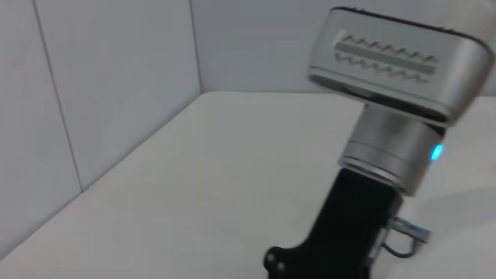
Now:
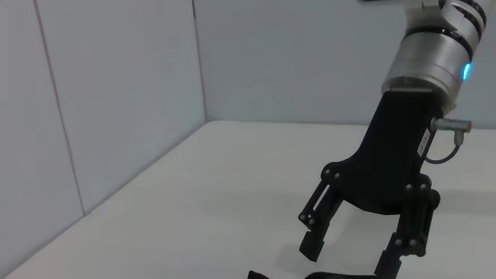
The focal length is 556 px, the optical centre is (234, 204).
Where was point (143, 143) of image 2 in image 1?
[139, 116]
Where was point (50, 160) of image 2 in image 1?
[46, 136]
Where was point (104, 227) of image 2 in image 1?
[103, 204]
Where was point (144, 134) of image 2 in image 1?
[139, 106]
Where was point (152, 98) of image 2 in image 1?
[147, 69]
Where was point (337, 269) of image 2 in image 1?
hidden
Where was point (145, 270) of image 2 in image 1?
[149, 247]
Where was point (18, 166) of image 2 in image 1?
[13, 142]
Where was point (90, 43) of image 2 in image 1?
[82, 12]
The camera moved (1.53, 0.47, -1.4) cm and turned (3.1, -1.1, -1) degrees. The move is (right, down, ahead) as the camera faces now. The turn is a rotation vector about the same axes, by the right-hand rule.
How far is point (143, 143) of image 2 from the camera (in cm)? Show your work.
Match in image 1: (139, 116)
Lens distortion: small
Without the rotation = (139, 116) rotated by (-3.1, 1.1, 1) degrees = (152, 145)
Parallax in x = 152 - 143 = 9 px, too small to triangulate
Estimated depth ≈ 81.9 cm
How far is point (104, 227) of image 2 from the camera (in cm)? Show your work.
Match in image 1: (103, 204)
Lens distortion: small
Without the rotation = (103, 204) rotated by (-3.1, 1.1, 1) degrees = (114, 232)
Parallax in x = 114 - 104 = 10 px
Pixels from centre = 114 - 234 = -120 px
Depth = (focal length · move right - pixels from centre · move ahead) / parallax = (556 · 1.53 - (-120) · (-1.4)) / 10 = (850.68 - 168) / 10 = 682.68 / 10 = 68.3 cm
